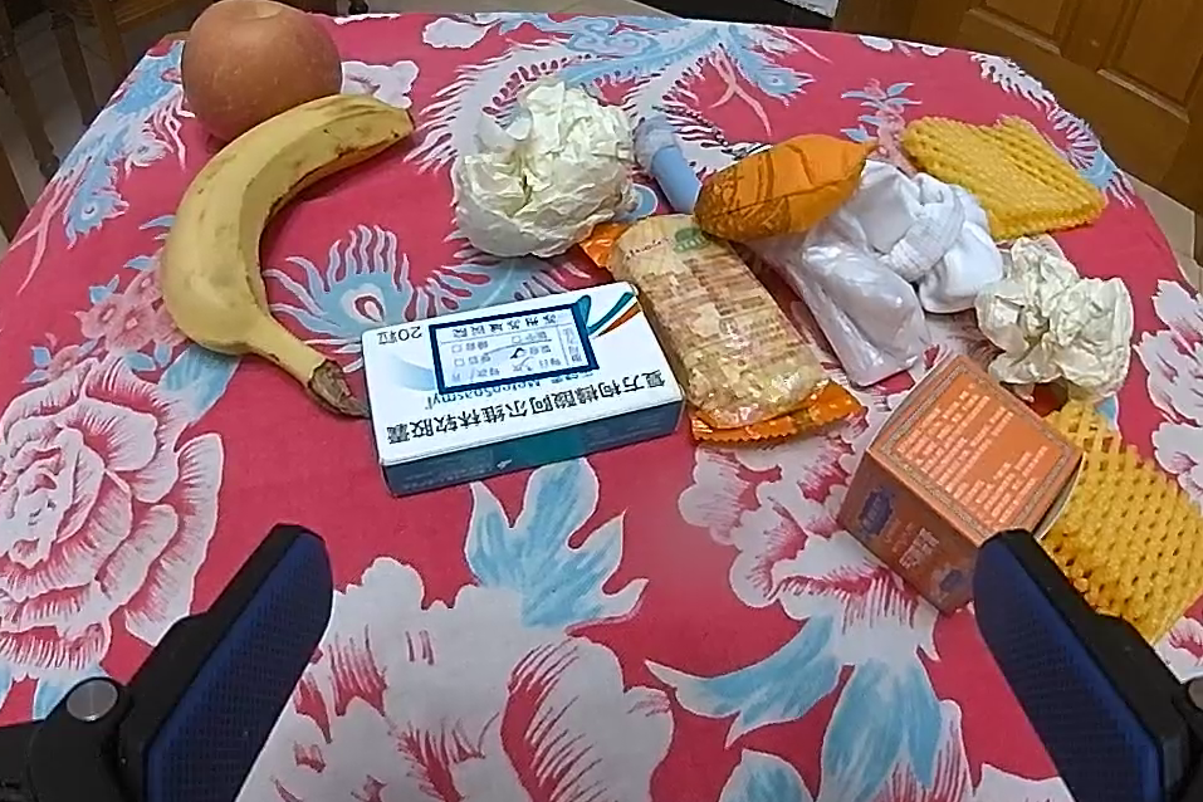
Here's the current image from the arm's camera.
Between the banana and the snack packet at (757,384), which has the larger pixel column number, counting from the image's left edge: the snack packet at (757,384) or the banana?

The snack packet

If this photo were mirrored horizontally, which would appear on the left, the snack packet at (757,384) or the banana?

The snack packet

